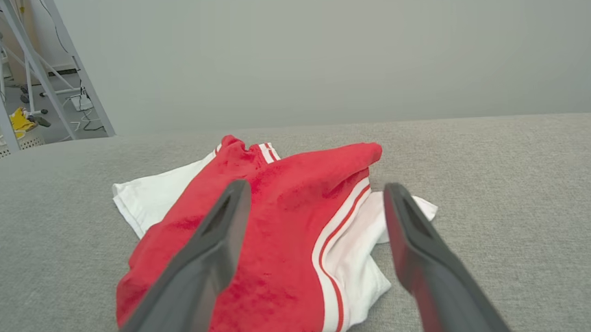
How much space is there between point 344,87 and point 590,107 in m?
0.45

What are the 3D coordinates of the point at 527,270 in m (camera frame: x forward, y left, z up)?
(0.222, -0.158, -0.071)

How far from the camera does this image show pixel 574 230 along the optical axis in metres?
0.24

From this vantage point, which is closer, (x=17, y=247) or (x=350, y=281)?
(x=350, y=281)

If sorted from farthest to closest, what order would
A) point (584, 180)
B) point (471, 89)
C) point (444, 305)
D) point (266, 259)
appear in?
point (471, 89) → point (584, 180) → point (266, 259) → point (444, 305)

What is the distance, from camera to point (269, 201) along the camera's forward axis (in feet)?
0.76

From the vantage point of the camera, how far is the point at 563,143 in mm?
346

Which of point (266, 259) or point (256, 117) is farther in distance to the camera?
point (256, 117)

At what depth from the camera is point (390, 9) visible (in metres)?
0.57

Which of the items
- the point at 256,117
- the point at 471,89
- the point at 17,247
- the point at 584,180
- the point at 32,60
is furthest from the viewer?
the point at 32,60

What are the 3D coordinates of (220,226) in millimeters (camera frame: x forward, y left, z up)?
(89, 20, -16)

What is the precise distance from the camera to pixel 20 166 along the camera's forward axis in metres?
0.53

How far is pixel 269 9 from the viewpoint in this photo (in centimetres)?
62.4

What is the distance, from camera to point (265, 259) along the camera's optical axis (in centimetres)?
20.6

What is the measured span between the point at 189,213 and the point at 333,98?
1.657ft

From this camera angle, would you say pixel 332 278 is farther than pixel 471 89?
No

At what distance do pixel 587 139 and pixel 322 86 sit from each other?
44.5cm

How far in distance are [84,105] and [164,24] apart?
5.676 feet

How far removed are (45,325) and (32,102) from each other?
2488 millimetres

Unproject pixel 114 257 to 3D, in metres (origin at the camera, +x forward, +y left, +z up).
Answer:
(0.297, 0.157, -0.080)

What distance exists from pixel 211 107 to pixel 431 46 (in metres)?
0.48

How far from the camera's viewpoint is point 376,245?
260 mm

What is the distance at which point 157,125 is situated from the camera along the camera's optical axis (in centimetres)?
84.9
